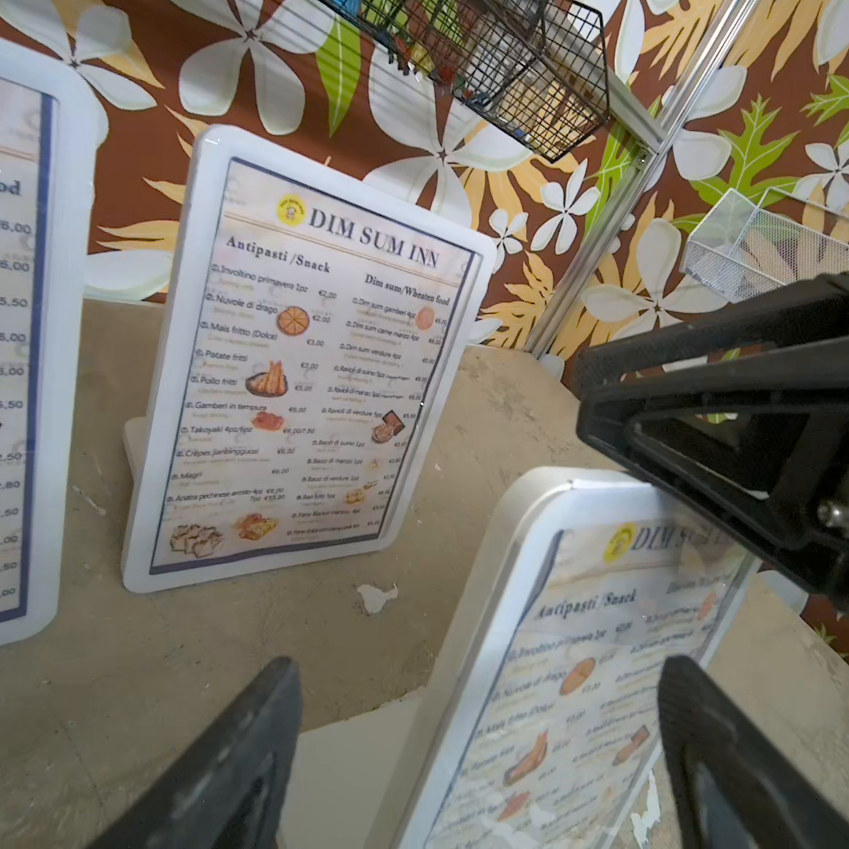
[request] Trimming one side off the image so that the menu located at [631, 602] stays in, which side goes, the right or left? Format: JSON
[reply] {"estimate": "left"}
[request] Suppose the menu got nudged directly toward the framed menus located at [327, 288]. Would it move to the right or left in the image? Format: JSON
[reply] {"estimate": "left"}
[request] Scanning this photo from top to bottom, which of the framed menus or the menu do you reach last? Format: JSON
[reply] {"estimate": "the menu"}
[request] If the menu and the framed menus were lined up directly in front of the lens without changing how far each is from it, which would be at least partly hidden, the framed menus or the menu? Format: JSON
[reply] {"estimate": "the framed menus"}
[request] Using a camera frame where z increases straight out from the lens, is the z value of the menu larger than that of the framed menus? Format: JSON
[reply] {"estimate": "no"}
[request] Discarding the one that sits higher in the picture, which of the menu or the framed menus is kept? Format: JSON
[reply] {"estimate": "the menu"}
